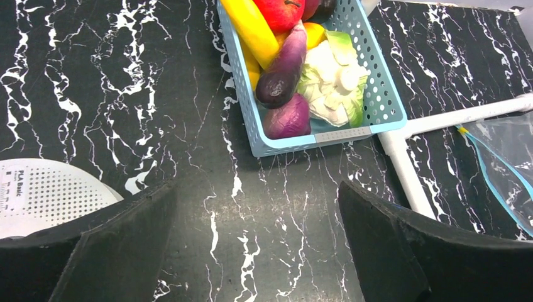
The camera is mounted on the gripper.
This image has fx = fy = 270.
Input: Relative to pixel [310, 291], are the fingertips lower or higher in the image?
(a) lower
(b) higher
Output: b
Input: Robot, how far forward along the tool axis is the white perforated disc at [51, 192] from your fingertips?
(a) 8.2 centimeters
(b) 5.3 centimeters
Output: b
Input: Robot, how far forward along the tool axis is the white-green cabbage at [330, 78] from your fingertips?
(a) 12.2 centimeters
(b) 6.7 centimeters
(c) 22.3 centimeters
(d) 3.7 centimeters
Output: c
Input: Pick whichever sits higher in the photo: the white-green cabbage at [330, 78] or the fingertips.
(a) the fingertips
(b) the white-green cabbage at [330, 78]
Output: b
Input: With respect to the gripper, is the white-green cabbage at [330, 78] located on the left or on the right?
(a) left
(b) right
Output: b
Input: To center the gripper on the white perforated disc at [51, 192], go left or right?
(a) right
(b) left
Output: b
